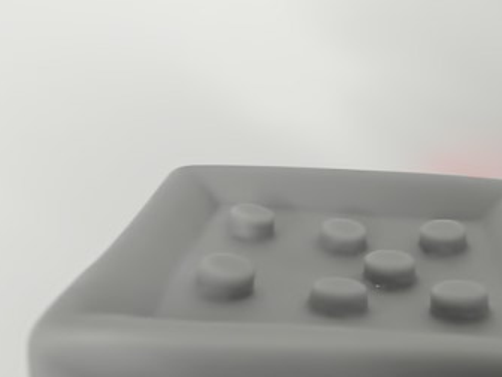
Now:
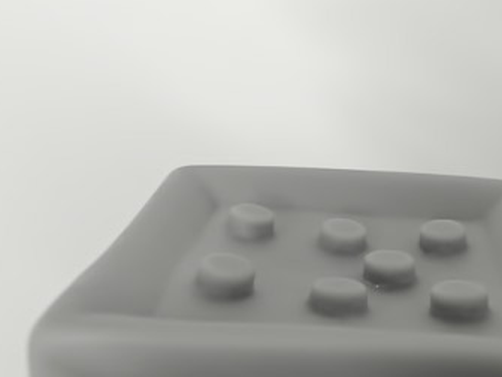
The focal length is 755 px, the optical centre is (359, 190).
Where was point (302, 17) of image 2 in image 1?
out of view
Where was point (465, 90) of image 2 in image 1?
out of view
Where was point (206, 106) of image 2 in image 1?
out of view
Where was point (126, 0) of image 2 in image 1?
out of view
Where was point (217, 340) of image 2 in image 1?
on the gripper
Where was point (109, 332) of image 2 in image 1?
on the gripper
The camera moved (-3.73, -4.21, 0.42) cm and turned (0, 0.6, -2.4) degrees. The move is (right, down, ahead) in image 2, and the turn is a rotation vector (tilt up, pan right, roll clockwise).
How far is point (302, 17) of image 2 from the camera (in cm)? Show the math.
In image 1: out of view, so can't triangulate
Depth by eye ~ 24.9 cm
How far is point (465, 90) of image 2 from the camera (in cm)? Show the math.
In image 1: out of view, so can't triangulate
Depth by eye ~ 25.6 cm
